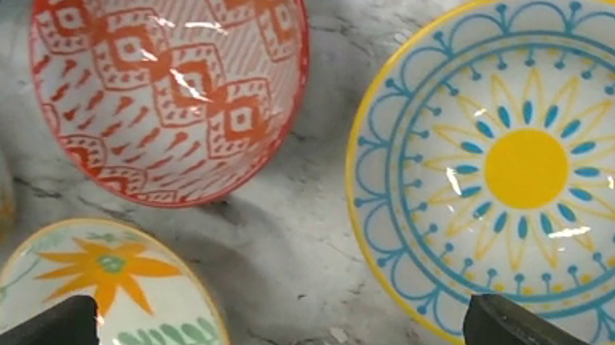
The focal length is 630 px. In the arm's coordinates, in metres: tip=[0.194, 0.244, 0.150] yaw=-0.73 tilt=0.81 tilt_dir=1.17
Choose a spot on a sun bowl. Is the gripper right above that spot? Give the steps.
Sun bowl: at (542, 158)
Where the gripper would land: (359, 254)
Error right in the picture ≈ 0.062 m
Error up in the picture ≈ 0.034 m
Picture right, in the arm's axes = (cos(yaw), sin(yaw)) = (cos(-0.73), sin(-0.73)) = (0.745, -0.667)
Picture up, in the arm's axes = (-sin(yaw), cos(yaw)) = (0.667, 0.745)
Move = error right × picture right + error up × picture up = 0.062 × (0.745, -0.667) + 0.034 × (0.667, 0.745) = (0.069, -0.016) m
New position = tip + move = (0.194, 0.244) + (0.069, -0.016) = (0.263, 0.228) m
Length of the move = √(0.069² + (-0.016)²) = 0.071 m
Lined up (within 0.02 m)? 0.071 ≥ 0.02, so no
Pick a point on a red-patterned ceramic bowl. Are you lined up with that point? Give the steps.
Red-patterned ceramic bowl: at (170, 47)
Where the gripper would land: (359, 254)
Error right in the picture ≈ -0.097 m
Error up in the picture ≈ 0.084 m
Picture right, in the arm's axes = (cos(yaw), sin(yaw)) = (cos(-0.73), sin(-0.73)) = (0.745, -0.667)
Picture up, in the arm's axes = (-sin(yaw), cos(yaw)) = (0.667, 0.745)
Move = error right × picture right + error up × picture up = -0.097 × (0.745, -0.667) + 0.084 × (0.667, 0.745) = (-0.016, 0.127) m
New position = tip + move = (0.194, 0.244) + (-0.016, 0.127) = (0.178, 0.371) m
Length of the move = √((-0.016)² + 0.127²) = 0.128 m
Lined up (within 0.02 m)? 0.128 ≥ 0.02, so no
